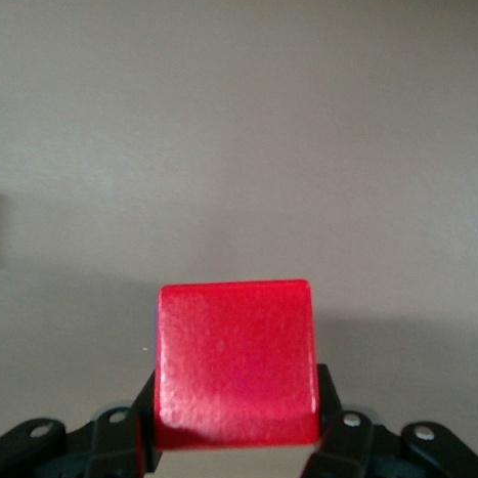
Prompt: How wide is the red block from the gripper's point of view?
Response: The red block has a width of 5.1 cm.

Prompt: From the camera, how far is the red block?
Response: The distance between the lens and the red block is 12.5 cm.

